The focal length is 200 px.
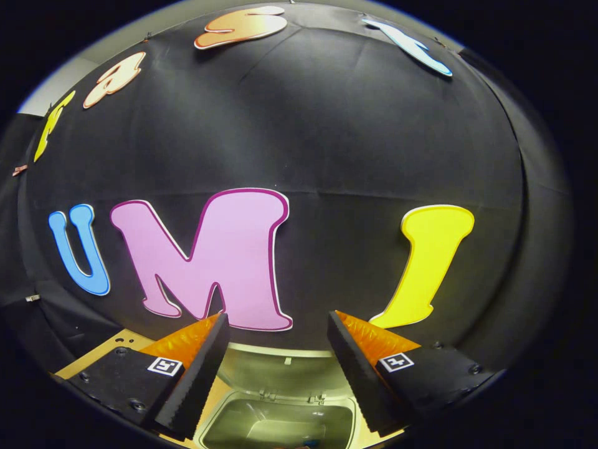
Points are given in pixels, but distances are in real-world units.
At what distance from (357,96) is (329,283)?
32.4 cm

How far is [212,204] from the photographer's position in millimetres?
262

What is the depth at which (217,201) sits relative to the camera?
26.1 centimetres

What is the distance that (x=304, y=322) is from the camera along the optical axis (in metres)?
0.33

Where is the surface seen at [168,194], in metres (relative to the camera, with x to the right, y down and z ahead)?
(-0.199, -0.056, 0.258)

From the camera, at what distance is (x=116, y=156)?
0.23 m

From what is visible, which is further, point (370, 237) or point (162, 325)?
point (162, 325)

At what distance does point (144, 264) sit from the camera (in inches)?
11.35

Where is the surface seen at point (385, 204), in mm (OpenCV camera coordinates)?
(123, -33, 264)

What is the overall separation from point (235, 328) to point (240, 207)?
10.95 inches

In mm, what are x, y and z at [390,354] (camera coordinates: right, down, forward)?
(50, 74, 74)

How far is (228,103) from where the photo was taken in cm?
22.8

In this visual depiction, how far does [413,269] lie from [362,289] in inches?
3.77

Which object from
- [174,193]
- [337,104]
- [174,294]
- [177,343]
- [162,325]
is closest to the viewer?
[177,343]

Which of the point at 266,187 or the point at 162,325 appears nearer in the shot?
the point at 266,187

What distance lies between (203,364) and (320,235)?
0.23m

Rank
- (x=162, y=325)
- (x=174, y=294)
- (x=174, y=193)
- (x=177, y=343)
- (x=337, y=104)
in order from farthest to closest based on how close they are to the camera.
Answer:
1. (x=162, y=325)
2. (x=174, y=294)
3. (x=174, y=193)
4. (x=337, y=104)
5. (x=177, y=343)

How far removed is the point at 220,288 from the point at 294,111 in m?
0.33

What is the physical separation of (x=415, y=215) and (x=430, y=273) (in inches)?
5.13

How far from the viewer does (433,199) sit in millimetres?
261

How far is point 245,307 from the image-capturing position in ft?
1.02

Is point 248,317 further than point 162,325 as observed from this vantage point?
No

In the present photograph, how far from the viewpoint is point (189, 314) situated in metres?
0.33
